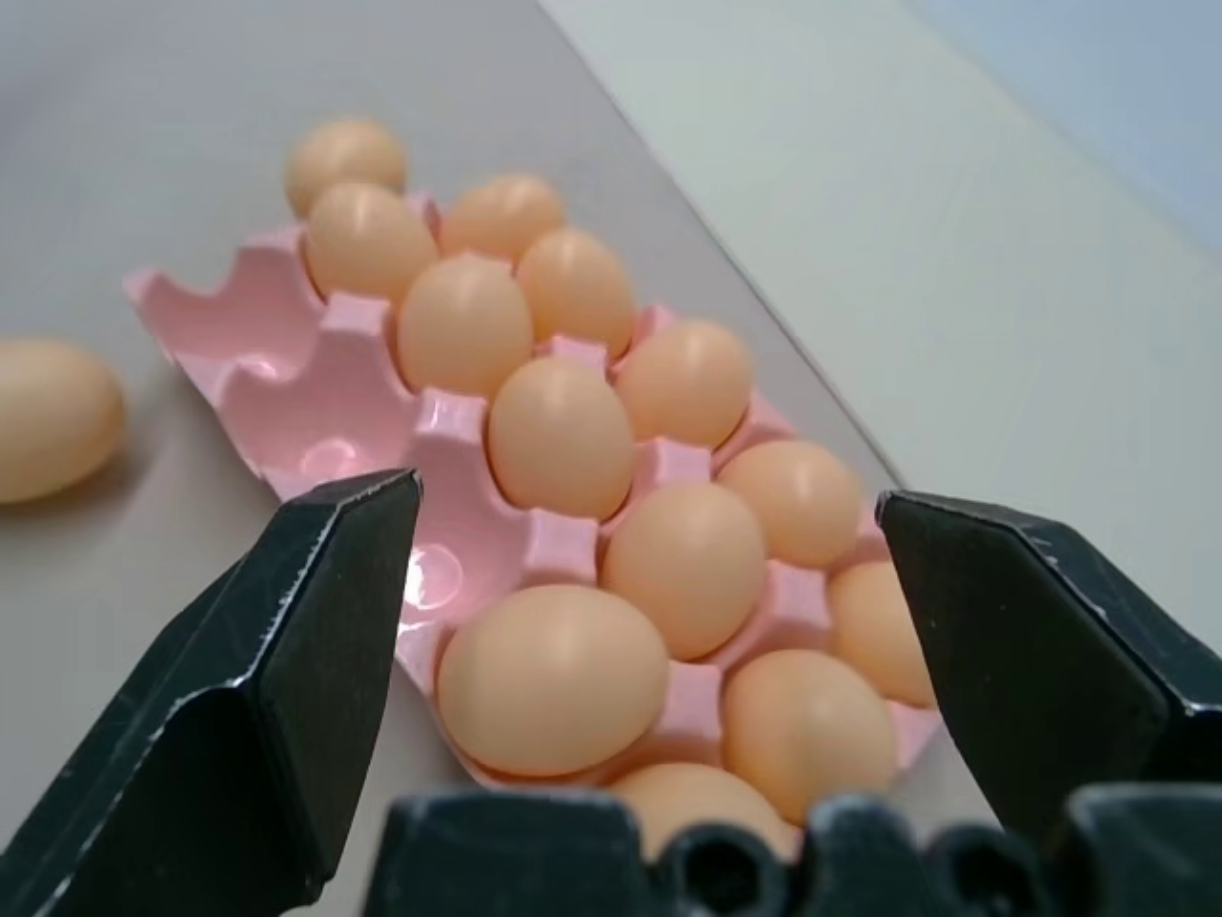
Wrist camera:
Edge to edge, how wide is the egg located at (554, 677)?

Somewhere near 5 cm.

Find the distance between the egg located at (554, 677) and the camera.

Close to 15 cm.

